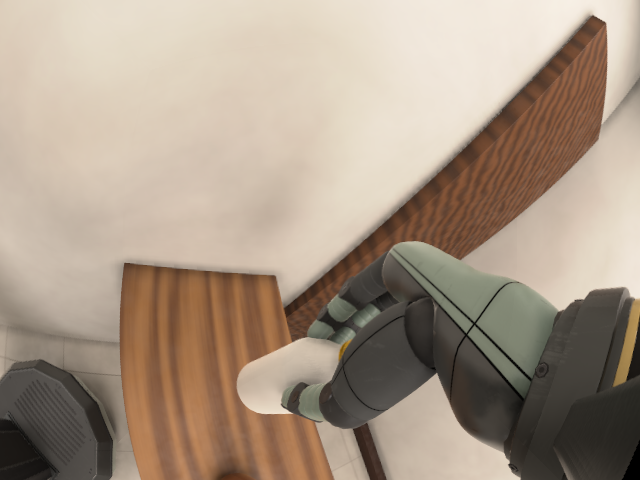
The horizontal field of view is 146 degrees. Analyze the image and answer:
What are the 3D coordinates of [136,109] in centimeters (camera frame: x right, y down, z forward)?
(-22.5, -16.0, 22.1)

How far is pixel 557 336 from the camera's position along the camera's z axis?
39mm

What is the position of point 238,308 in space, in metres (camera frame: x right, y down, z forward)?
(-0.192, 0.161, 0.556)

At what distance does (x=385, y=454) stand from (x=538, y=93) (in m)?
1.774

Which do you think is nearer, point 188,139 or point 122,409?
point 188,139

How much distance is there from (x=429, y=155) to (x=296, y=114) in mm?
284

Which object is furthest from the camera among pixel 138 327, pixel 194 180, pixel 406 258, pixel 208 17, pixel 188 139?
pixel 138 327

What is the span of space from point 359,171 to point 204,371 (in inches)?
19.40

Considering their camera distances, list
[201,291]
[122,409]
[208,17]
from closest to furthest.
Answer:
[208,17] → [201,291] → [122,409]

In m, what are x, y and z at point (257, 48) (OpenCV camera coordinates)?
(-0.070, -0.214, 0.218)

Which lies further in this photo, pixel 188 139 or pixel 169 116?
pixel 188 139

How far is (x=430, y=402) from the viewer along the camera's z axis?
3.245ft

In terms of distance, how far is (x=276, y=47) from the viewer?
0.223 meters

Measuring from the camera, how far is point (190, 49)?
7.55 inches

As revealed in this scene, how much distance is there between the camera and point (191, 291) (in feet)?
1.668

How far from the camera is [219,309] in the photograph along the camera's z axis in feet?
1.725

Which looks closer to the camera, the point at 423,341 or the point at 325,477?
the point at 423,341

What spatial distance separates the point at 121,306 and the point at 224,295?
0.244 m

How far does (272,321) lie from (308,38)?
0.575 metres

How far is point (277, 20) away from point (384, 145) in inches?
10.51

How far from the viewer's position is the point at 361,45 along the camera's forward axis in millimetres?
243

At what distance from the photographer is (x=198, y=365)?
0.421 meters

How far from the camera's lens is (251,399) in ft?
0.681
